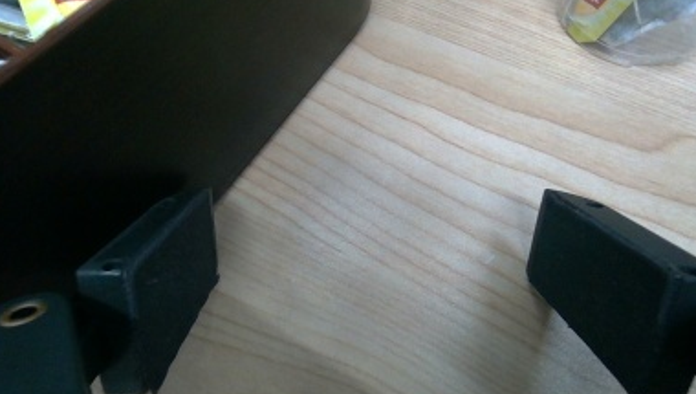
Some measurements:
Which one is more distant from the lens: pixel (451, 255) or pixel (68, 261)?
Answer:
pixel (451, 255)
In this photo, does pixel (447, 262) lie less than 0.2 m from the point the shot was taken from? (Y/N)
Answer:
Y.
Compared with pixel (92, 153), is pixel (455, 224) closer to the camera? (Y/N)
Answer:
N.
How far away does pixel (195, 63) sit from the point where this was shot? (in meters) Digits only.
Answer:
0.075
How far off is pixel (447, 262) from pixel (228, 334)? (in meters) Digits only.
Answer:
0.057
